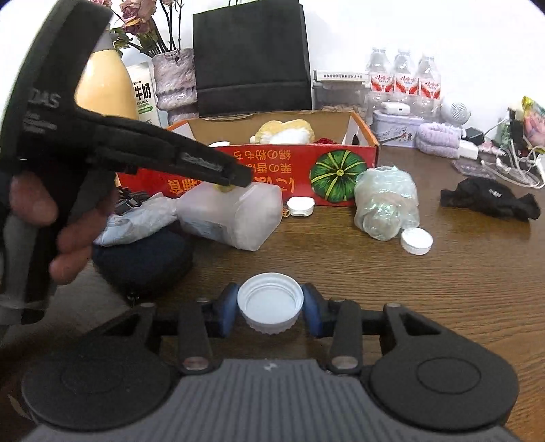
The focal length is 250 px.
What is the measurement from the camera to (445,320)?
0.139 metres

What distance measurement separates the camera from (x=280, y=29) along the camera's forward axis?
384 mm

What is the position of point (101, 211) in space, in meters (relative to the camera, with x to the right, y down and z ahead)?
(-0.082, -0.008, 0.101)

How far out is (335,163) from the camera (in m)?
0.238

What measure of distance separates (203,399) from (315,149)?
22.8 cm

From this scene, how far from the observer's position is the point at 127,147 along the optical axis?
8.7 centimetres

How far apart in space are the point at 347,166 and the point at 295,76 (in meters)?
0.315

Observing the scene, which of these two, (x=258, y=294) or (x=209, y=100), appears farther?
(x=209, y=100)

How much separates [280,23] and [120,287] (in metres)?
0.512

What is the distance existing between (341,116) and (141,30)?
0.467 metres

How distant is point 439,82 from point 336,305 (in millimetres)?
602

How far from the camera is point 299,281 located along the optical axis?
18.5 cm

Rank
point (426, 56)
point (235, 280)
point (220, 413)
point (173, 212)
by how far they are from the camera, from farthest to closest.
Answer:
point (426, 56) > point (173, 212) > point (235, 280) > point (220, 413)

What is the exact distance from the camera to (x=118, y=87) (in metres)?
0.310

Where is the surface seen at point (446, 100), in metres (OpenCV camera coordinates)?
(0.398, -0.295, 0.427)

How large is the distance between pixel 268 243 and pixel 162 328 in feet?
0.492

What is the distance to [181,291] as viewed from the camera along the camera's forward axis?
18.4 centimetres

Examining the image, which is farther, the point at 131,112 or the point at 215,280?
the point at 131,112

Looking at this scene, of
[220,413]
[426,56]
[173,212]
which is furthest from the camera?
[426,56]

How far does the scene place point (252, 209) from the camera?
205 mm

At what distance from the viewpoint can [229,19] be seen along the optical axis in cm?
39.1

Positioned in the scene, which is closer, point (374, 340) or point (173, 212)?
point (374, 340)

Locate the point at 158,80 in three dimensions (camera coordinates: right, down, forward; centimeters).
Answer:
(-27.0, -35.1, 47.8)
